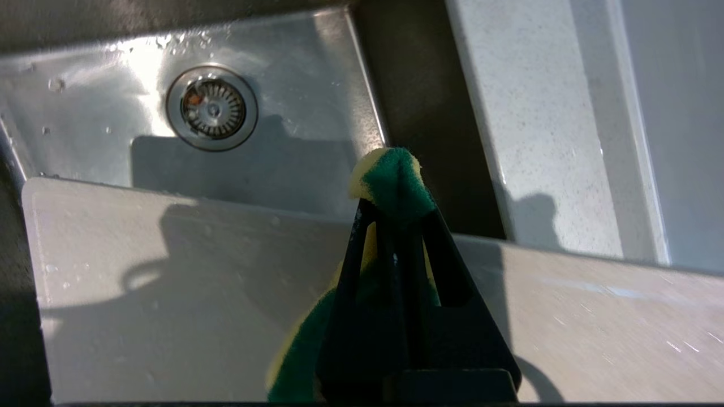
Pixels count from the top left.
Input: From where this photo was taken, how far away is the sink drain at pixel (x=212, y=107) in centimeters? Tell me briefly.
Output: Somewhere near 52.8 cm.
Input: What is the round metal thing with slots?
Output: A sink drain
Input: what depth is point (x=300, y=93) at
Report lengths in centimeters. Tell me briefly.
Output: Point (x=300, y=93) sits about 56.6 cm away.
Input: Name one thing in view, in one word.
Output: Sink
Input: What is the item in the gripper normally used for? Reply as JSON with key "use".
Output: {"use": "cleaning"}
